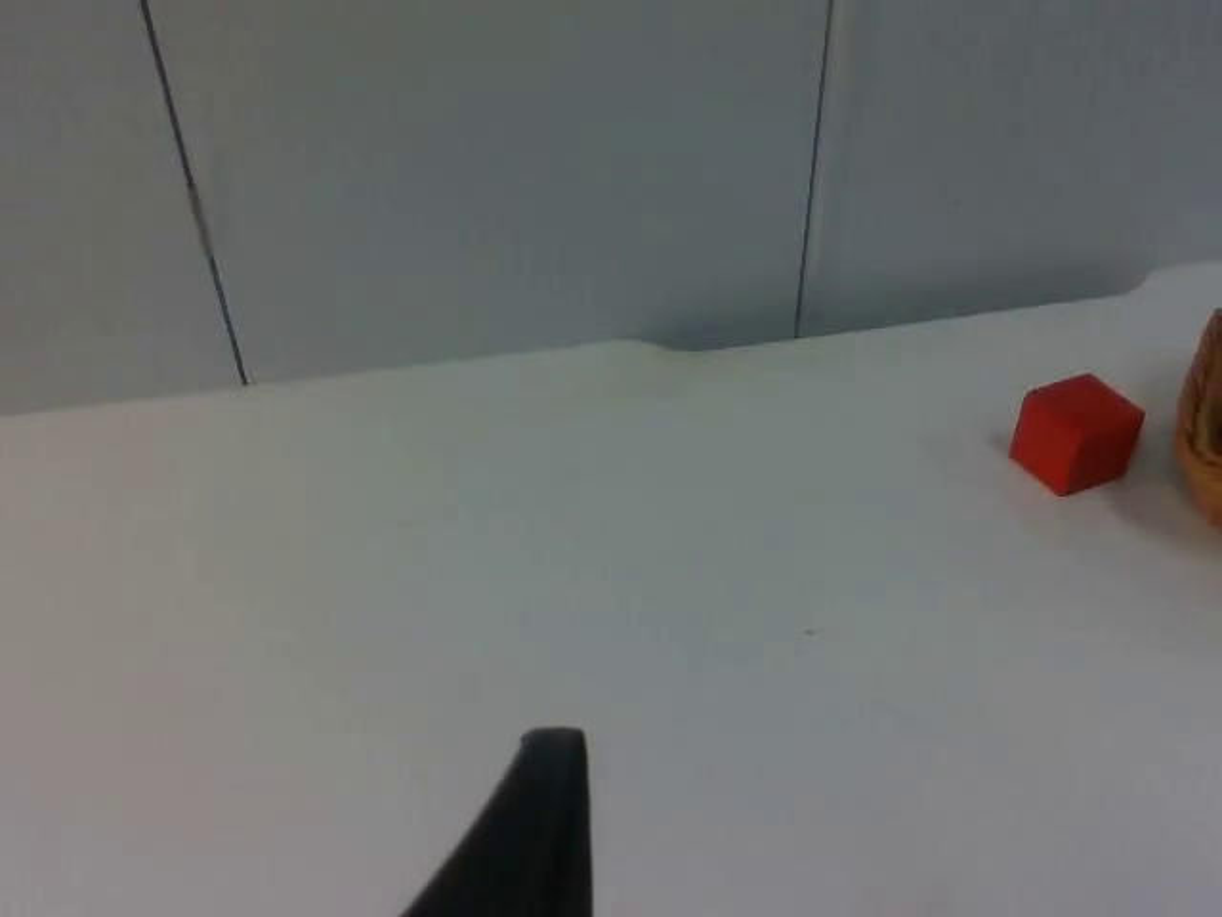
Operator: What gripper opening do I need for the red cube at x=1079, y=428, in m? Return JSON.
Robot: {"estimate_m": 0.072}
